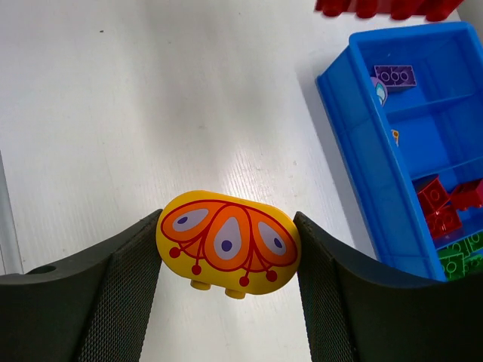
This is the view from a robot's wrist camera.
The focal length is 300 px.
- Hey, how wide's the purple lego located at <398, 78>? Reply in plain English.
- The purple lego located at <398, 78> is approximately 3.6 centimetres in width.
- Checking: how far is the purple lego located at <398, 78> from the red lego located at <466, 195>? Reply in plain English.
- A straight line from the purple lego located at <398, 78> to the red lego located at <466, 195> would be 17.8 centimetres long.
